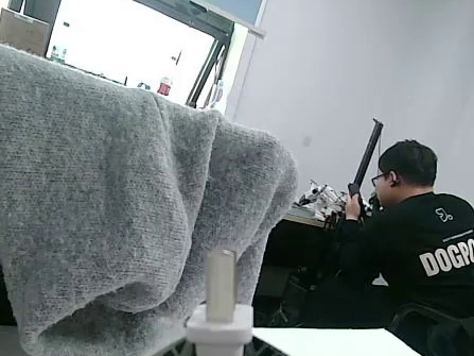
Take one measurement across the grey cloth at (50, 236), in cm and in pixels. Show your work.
True size ≈ 18.9 cm
Opposite edges: (19, 331), (103, 79)
Apparent size = sqrt((103 - 19)^2 + (331 - 79)^2) = 266 px
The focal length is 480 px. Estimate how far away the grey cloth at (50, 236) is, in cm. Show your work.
Depth = focal length * true size / apparent size = 480 * 18.9 / 266 = 34.1 cm
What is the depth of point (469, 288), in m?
1.38
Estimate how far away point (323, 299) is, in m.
1.65
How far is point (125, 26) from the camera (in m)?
2.19
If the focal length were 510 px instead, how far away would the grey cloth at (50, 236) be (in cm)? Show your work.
Depth = focal length * true size / apparent size = 510 * 18.9 / 266 = 36.2 cm
